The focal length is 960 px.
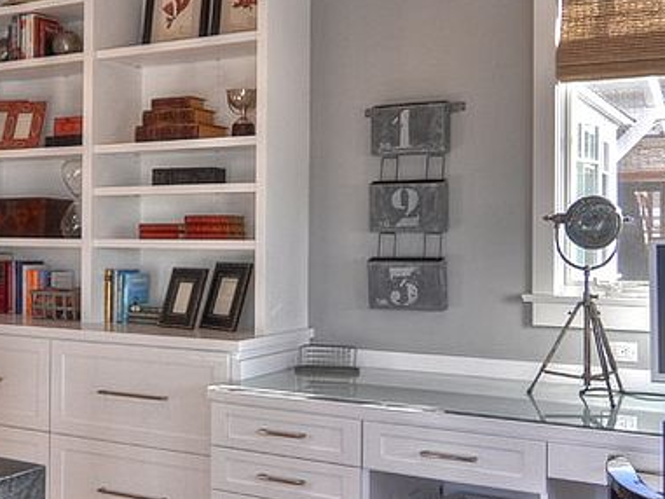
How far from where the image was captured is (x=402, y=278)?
3.47 metres

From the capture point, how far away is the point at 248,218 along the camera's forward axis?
149 inches

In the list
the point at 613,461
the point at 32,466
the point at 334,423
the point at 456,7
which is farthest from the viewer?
the point at 456,7

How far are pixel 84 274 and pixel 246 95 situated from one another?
3.24 ft

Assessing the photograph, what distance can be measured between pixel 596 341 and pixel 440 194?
2.44 feet

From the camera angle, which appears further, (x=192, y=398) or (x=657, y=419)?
(x=192, y=398)

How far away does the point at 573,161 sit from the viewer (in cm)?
333

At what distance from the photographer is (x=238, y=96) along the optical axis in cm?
363

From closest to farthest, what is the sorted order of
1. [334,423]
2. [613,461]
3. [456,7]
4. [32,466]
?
[32,466]
[613,461]
[334,423]
[456,7]

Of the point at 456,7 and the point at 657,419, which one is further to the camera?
the point at 456,7

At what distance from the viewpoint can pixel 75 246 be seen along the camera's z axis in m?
3.91

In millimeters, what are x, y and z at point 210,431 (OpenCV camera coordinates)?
(-420, 618, 3250)

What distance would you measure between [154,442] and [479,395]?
1162 millimetres

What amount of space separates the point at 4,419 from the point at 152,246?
0.91 metres

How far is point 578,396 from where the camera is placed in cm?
300

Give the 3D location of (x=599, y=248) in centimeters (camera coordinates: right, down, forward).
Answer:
(79, 0, 299)

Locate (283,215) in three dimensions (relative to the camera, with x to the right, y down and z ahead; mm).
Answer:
(-186, -125, 3536)

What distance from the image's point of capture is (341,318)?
3.68m

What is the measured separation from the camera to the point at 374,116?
3.53 m

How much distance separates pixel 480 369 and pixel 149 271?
145 centimetres

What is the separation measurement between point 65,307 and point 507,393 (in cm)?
190

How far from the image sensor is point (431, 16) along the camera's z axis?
138 inches

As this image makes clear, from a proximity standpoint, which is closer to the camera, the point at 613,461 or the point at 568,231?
the point at 613,461
